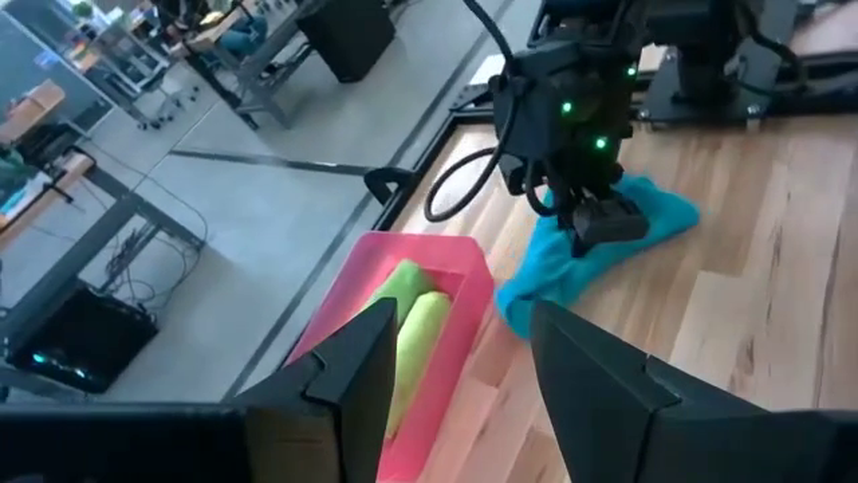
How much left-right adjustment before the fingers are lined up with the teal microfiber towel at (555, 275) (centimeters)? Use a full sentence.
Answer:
To line the gripper up with the teal microfiber towel at (555, 275), it needs to move 11.0 cm right.
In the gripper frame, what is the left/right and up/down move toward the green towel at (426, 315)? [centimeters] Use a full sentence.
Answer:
It's 1.7 cm left and 17.3 cm down in the gripper's frame.
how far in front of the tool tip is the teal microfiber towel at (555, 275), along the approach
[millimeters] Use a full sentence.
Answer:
The remaining forward travel before the fingers are even with the teal microfiber towel at (555, 275) is 297 mm.
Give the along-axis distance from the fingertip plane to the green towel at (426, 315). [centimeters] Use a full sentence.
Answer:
The forward offset of the green towel at (426, 315) from the gripper's fingertips along the tool axis is 31.3 cm.
